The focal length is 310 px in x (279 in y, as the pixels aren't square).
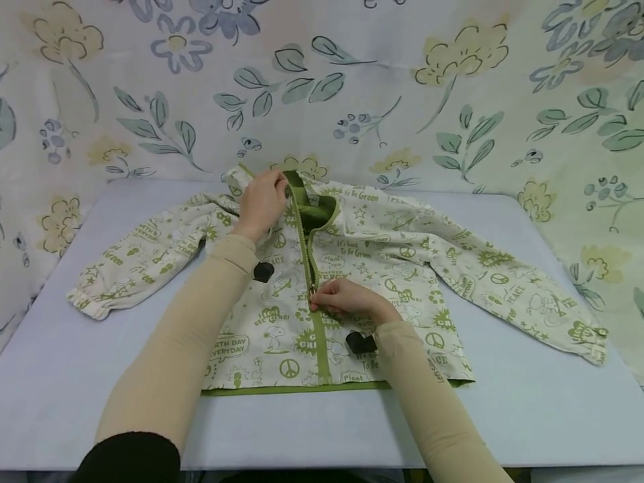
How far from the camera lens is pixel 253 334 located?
0.512m

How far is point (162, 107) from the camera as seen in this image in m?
0.571

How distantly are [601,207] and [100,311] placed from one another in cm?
89.2

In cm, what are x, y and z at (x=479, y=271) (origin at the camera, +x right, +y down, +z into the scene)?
(31.8, 6.6, 65.0)

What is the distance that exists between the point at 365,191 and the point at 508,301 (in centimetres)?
35.8

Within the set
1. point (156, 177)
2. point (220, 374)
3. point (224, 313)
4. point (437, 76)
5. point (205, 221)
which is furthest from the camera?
point (156, 177)

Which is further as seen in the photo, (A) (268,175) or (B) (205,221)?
(B) (205,221)

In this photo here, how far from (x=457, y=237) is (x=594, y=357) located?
0.302 m

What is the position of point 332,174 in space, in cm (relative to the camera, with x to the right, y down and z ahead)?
(2.5, -17.5, 74.3)

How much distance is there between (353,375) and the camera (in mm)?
487

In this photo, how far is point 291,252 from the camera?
554 millimetres

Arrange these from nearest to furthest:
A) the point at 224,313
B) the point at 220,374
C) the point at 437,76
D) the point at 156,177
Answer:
the point at 224,313 < the point at 220,374 < the point at 437,76 < the point at 156,177

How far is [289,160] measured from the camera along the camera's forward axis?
2.343 ft

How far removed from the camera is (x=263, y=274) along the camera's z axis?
0.461 m

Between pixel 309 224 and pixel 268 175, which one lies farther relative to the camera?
pixel 309 224

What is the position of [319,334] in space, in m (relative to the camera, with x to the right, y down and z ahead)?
(-0.005, 0.169, 0.515)

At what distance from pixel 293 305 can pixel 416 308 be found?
220mm

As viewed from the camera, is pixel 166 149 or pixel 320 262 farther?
pixel 166 149

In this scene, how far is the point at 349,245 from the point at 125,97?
1.663 ft

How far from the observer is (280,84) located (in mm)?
545

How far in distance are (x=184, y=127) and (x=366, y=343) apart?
1.862ft

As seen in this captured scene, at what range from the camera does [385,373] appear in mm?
449

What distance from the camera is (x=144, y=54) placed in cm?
48.1
